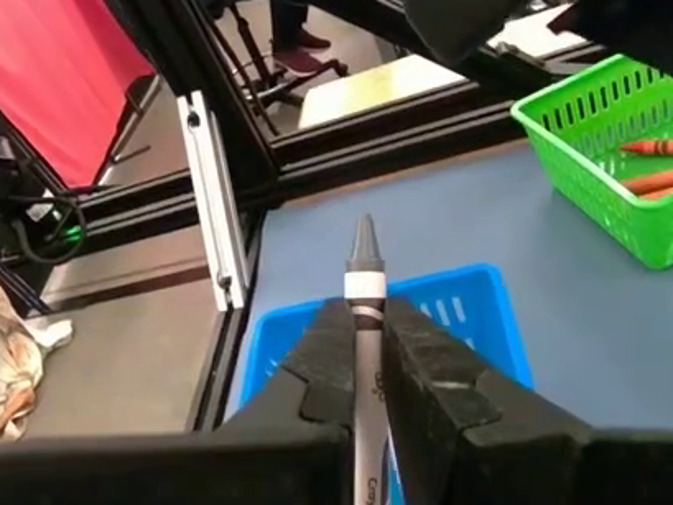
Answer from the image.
[request] For this image, determine the depth of pixel (265, 135).
[reply] The range from the camera to pixel (265, 135) is 0.433m.
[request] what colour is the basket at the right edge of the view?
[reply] bright green
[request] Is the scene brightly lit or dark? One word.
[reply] Bright
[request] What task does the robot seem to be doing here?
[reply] It seems to be sorting crayons into plastic baskets.
